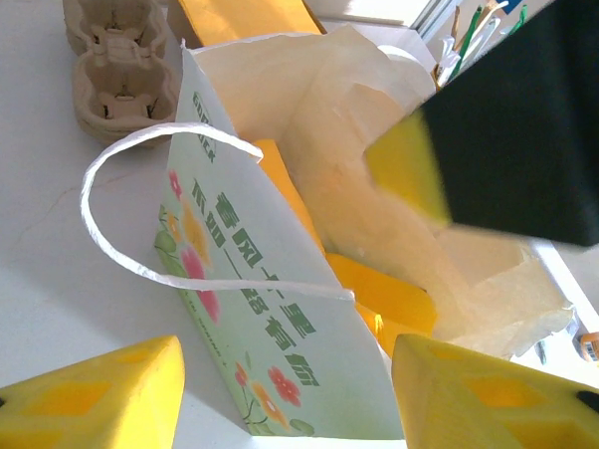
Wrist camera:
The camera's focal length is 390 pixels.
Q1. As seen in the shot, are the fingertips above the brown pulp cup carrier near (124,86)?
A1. No

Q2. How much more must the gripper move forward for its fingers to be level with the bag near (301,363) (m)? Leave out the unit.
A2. 0.084

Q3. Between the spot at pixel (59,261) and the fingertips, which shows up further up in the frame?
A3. The spot at pixel (59,261)

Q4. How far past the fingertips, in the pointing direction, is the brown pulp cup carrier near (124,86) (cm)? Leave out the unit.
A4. 38.3

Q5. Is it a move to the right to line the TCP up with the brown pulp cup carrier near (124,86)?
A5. No

